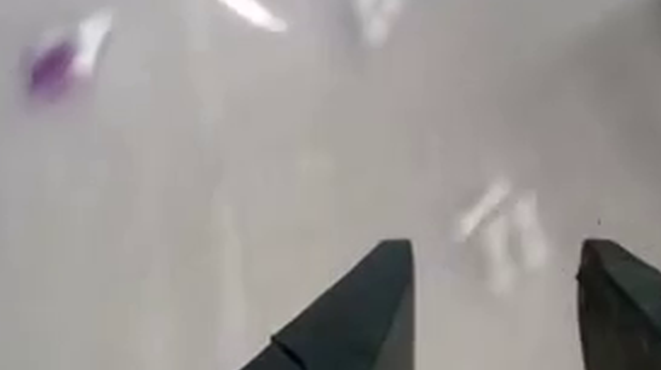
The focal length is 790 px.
What is the depth value of the white trinket at (504, 226)?
Answer: 26.7 centimeters.
What is the depth value of the spot at (516, 165)?
Answer: 27.4 centimeters.
What is the depth value of the spot at (274, 192)?
Answer: 28.4 centimeters.
What is the depth value of the spot at (64, 158)?
Answer: 30.1 centimeters.
